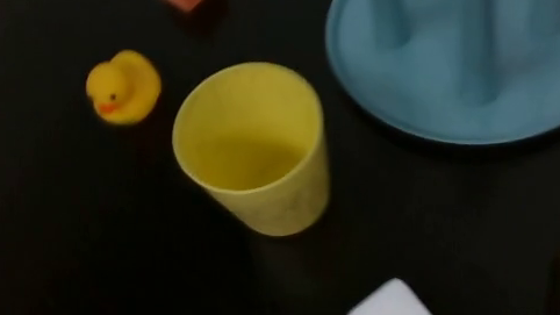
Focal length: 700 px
If the duck swapped spots with whatever lies at the centre of the frame, would the centre item head left or right? left
If the duck tows the cup behind it, which way is the pair heading in the image, right or left? left
